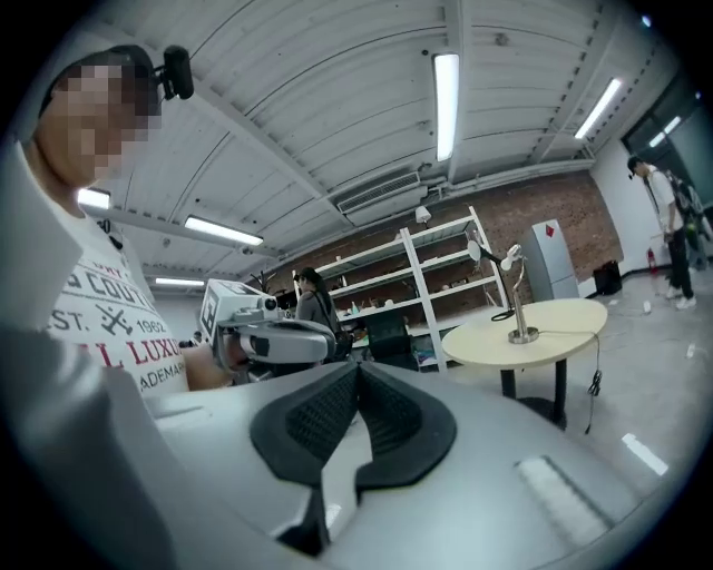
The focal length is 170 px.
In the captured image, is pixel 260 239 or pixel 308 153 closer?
pixel 308 153

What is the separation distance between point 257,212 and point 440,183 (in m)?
2.772

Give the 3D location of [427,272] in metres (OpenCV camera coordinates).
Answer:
(1.056, -0.145, 2.580)

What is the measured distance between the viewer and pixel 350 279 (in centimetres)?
298.5

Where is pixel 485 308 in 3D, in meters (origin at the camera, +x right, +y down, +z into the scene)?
(1.712, 0.385, 1.997)

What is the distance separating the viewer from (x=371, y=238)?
2909 mm

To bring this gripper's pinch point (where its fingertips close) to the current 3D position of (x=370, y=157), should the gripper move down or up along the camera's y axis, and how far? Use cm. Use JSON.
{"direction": "up", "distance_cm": 156.3}

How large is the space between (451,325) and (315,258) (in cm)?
267.1

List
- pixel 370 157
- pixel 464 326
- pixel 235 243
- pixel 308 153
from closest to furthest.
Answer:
pixel 464 326, pixel 308 153, pixel 370 157, pixel 235 243

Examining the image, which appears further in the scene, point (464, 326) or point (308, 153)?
point (308, 153)

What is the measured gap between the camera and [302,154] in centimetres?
149.5

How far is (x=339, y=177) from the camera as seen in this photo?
6.566 feet

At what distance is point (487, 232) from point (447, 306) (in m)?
1.383

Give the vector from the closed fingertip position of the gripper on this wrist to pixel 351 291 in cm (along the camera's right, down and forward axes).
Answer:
(-15.0, 10.6, 255.7)

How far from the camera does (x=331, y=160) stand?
5.578 ft

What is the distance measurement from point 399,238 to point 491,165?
7.253 feet

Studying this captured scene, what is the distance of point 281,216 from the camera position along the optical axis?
2.460 m

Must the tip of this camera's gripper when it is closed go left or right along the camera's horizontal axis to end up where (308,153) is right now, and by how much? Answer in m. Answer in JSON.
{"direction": "left", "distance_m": 0.567}

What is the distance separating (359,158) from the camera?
5.771 feet

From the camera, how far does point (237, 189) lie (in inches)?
64.12

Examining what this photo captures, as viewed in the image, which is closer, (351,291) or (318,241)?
(351,291)

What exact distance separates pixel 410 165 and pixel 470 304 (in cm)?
224.1

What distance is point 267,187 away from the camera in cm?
178.8

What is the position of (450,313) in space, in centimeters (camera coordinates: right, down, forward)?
(140.3, 50.7, 243.0)

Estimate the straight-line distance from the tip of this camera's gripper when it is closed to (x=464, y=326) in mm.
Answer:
1348

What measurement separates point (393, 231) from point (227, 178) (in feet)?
8.159

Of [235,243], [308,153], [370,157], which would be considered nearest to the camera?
[308,153]
